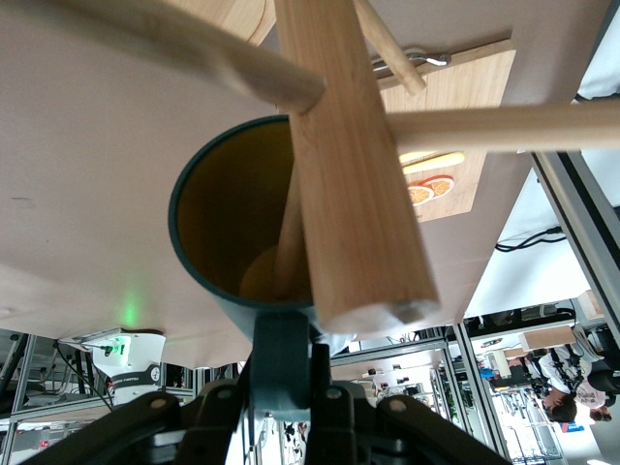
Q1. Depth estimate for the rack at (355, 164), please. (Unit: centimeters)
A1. 7.7 cm

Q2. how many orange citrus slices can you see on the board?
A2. There are two orange slices on the board.

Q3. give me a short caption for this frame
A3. Gripper holding a mug at a wooden rack

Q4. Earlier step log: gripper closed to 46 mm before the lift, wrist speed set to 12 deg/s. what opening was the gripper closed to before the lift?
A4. The gripper was closed to 46 mm.

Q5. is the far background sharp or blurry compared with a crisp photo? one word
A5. Blurry

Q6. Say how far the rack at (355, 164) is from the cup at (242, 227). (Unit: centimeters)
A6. 11.0 cm

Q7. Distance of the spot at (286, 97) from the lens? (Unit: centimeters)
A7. 8.0 cm

